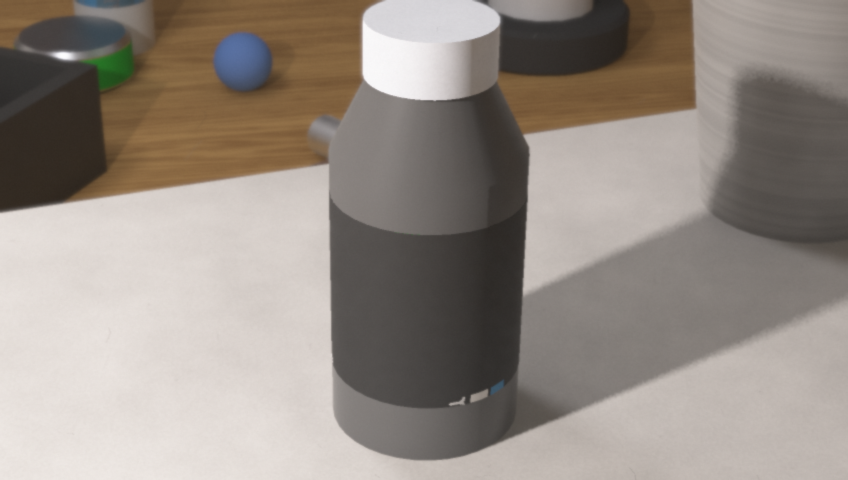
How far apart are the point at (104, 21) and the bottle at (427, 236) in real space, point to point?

about 0.863 m

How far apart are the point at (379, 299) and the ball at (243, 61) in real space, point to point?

about 0.773 m

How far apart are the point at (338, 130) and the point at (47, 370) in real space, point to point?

about 0.109 m

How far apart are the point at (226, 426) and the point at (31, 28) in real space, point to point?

about 0.821 m

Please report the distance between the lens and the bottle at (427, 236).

about 0.333 m

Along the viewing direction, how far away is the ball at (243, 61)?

about 1.094 m

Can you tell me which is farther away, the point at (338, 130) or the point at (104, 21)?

the point at (104, 21)

